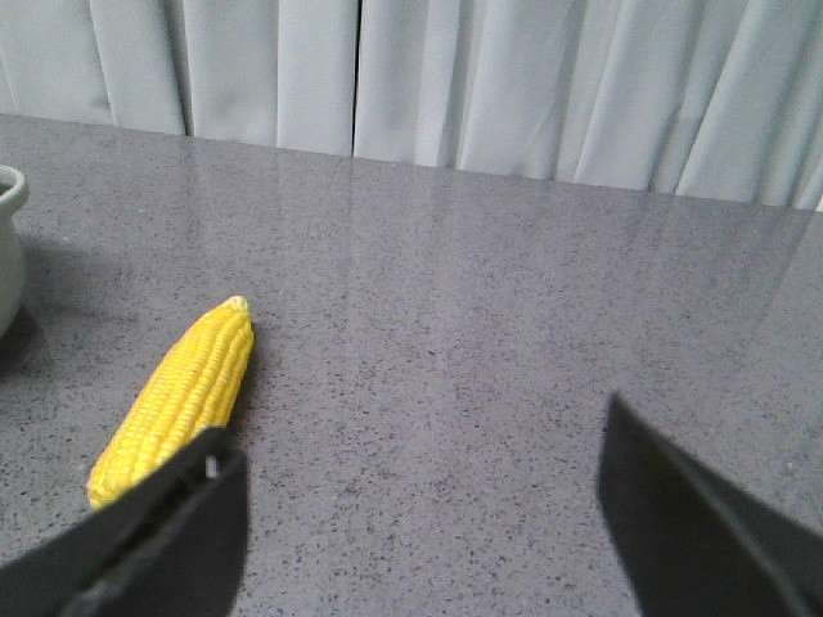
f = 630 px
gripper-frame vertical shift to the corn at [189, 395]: 9.7 cm down
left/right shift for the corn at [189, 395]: 12.0 cm left
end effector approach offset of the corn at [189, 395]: 19.7 cm
